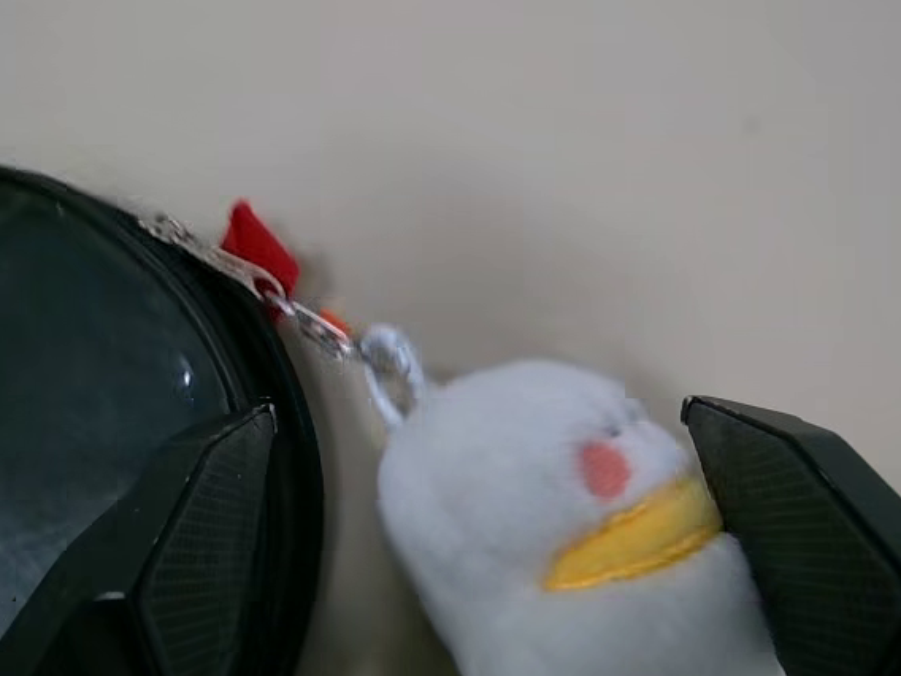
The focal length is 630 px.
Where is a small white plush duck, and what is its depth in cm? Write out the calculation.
Position in the image: (581, 548)
Edges: (445, 639), (712, 503)
Apparent size = √((712 − 445)² + (639 − 503)²) = 300 px
Real size ≈ 4.3 cm
Depth = focal length × real size / apparent size = 630 × 4.3 / 300 = 9.0 cm
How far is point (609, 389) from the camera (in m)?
0.098
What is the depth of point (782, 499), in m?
0.077
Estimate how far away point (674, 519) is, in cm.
8.5
